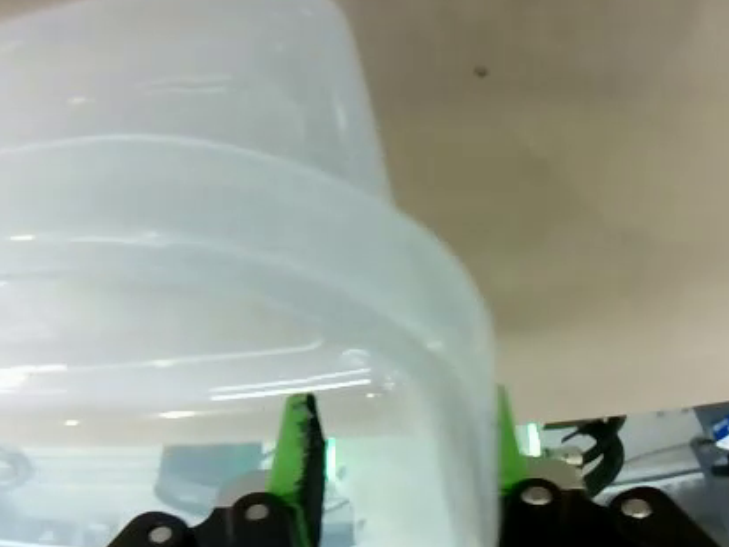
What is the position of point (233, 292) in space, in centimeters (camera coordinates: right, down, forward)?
(-4.0, 0.6, 19.4)

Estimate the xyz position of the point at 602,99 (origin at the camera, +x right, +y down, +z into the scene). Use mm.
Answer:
(60, -44, 150)

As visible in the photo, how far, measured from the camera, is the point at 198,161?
0.527 ft

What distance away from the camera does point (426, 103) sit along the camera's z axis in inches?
6.02

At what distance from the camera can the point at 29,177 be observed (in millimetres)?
162

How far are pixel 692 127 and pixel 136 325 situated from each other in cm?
18.3

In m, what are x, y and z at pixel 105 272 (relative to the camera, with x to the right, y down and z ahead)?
(-0.080, 0.000, 0.187)

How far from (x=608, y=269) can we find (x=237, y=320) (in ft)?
0.397

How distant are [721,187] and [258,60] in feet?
0.449

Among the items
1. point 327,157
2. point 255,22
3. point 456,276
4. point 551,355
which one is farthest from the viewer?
point 551,355

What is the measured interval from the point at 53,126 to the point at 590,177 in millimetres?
147

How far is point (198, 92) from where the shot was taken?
0.149 meters

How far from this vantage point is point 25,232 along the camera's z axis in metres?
0.173

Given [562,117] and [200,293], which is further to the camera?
[200,293]

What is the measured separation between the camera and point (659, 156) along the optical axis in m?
0.163

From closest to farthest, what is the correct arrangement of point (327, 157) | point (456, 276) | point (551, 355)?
point (327, 157), point (456, 276), point (551, 355)

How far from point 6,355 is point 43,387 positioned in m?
0.021

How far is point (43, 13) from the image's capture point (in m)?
0.130

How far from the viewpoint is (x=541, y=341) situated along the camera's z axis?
22.5 centimetres

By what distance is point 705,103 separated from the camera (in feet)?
0.490

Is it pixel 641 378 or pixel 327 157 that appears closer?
pixel 327 157

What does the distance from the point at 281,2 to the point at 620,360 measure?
18.4 cm

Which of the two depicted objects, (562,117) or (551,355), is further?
(551,355)
